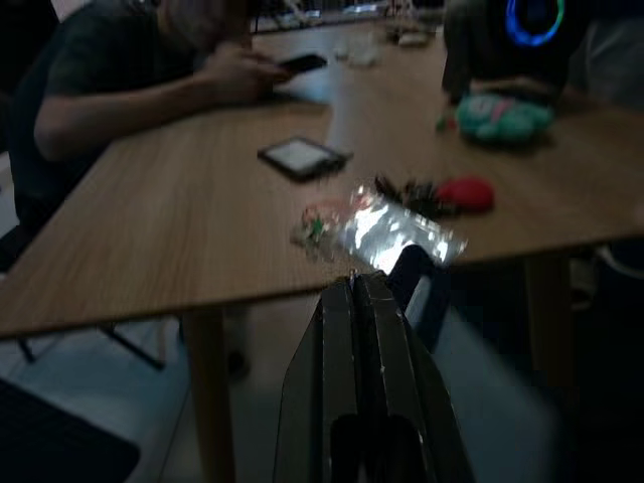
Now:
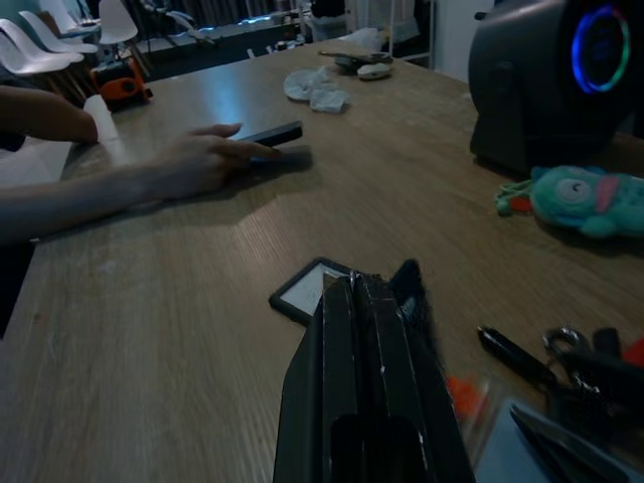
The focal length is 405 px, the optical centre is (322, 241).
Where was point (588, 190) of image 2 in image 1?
[489, 107]
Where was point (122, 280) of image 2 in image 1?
[179, 144]
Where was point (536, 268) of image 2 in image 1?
[436, 154]
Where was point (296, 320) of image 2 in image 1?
[271, 165]
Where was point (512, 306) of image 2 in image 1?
[404, 168]
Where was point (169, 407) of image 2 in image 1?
[185, 192]
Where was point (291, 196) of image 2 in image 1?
[303, 111]
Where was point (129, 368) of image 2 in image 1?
[170, 178]
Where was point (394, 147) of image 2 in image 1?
[393, 89]
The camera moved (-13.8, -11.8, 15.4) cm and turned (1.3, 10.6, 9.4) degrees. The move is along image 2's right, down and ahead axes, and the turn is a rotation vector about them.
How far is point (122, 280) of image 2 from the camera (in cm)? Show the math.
In image 1: (179, 144)
Lens distortion: small
With the camera's turn undone = (179, 144) rotated by (-1.3, -10.6, -9.4) degrees = (74, 178)
Shift in y = 178 - 280 = -102 px
Pixels from centre = 178 - 241 = -63 px
Depth = (focal length * move down - pixels from centre * move ahead) / shift = (405 * (-11.8) - (-63) * 15.4) / (-102) = (-4779 - (-970.2)) / (-102) = -3808.8 / (-102) = 37.3 cm
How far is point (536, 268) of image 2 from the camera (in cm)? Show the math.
In image 1: (436, 154)
Lens distortion: small
With the camera's turn undone = (436, 154) rotated by (-1.3, -10.6, -9.4) degrees = (344, 155)
Shift in x = 344 - 536 = -192 px
Pixels from centre = 344 - 322 = 22 px
Depth = (focal length * move right - pixels from centre * move ahead) / shift = (405 * (-13.8) - 22 * 15.4) / (-192) = (-5589 - 338.8) / (-192) = -5927.8 / (-192) = 30.9 cm
